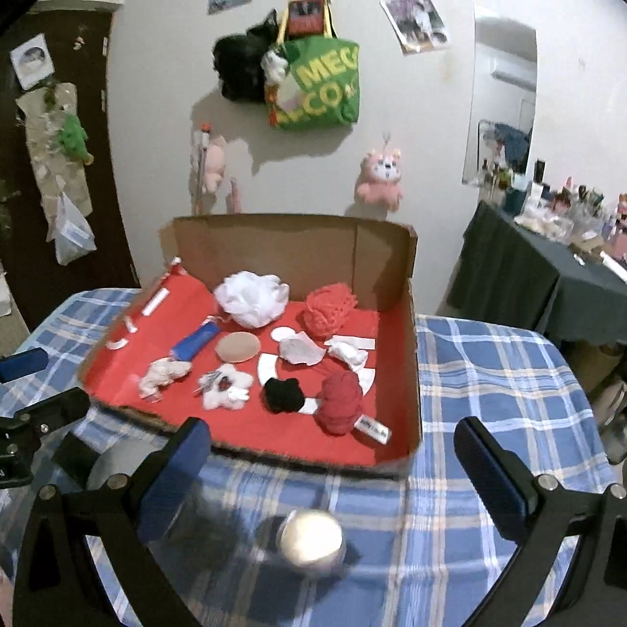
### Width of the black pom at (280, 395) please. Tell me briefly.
To fit around the black pom at (280, 395), the fingers should spread 3.9 centimetres.

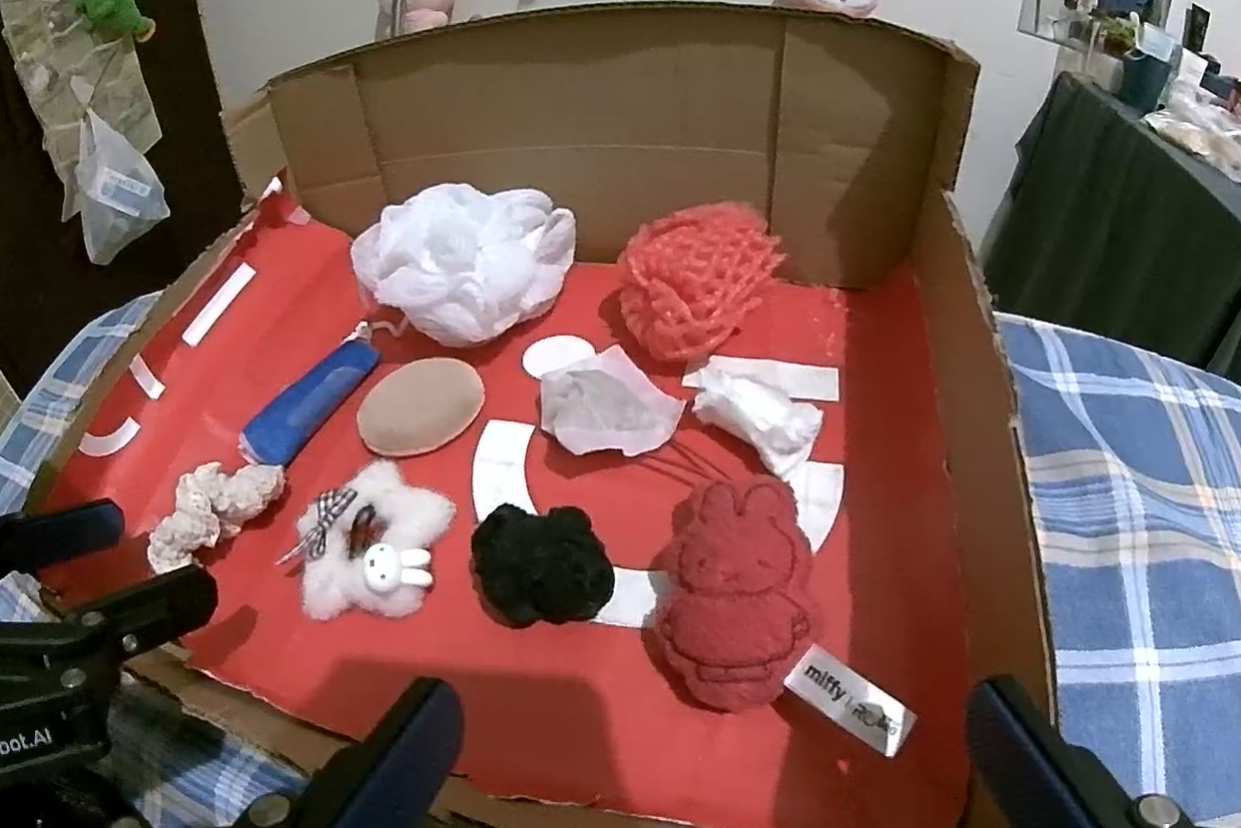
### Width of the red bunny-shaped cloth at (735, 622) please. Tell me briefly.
To fit around the red bunny-shaped cloth at (735, 622), the fingers should spread 4.0 centimetres.

